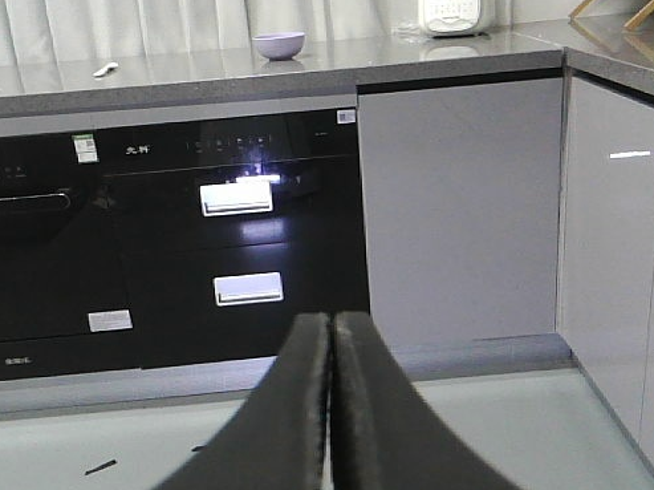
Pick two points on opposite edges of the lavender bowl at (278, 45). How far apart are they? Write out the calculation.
Real span ~ 11.8 cm
Endpoints: (254, 45), (301, 45)
Apparent span = 301 - 254 = 47 px
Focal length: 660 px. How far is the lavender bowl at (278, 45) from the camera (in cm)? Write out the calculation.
Depth = focal length * real span / apparent span = 660 * 11.8 / 47 = 165.7 cm
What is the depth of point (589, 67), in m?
1.316
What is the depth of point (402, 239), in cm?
157.2
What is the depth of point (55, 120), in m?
1.453
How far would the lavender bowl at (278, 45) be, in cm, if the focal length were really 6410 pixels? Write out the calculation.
Depth = focal length * real span / apparent span = 6410 * 11.8 / 47 = 1609.3 cm
